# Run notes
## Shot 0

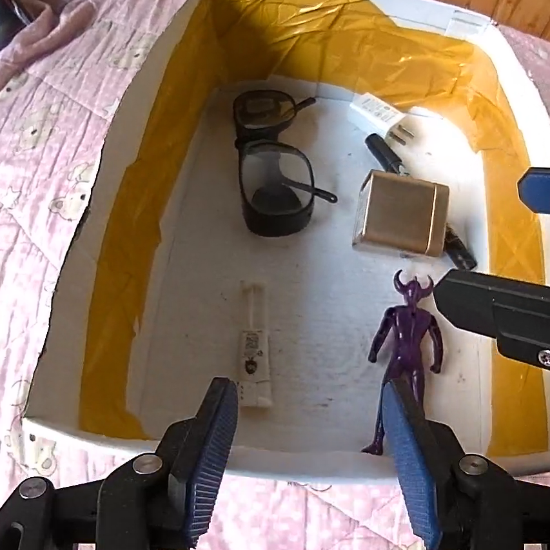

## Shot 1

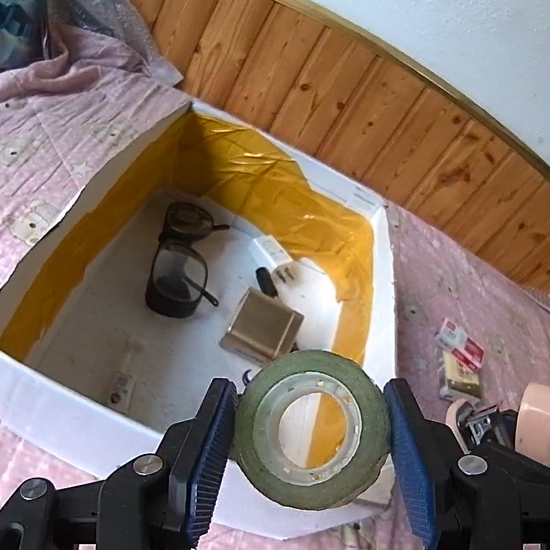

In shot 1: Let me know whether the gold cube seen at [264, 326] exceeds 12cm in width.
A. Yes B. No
B
